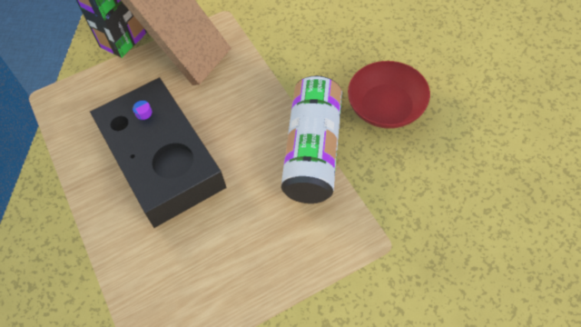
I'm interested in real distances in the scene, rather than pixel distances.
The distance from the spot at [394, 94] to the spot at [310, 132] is 134 mm.
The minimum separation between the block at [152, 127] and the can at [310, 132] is 62 mm.
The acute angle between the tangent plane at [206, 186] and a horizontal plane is 90°.
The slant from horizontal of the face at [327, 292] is 2°.
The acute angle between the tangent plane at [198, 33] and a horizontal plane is 55°.
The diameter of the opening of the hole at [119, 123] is 20 mm.
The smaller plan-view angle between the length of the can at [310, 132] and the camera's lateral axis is 83°.
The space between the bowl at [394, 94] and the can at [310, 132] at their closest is 7 mm.
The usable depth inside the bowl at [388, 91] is 23 mm.
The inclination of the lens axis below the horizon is 59°.
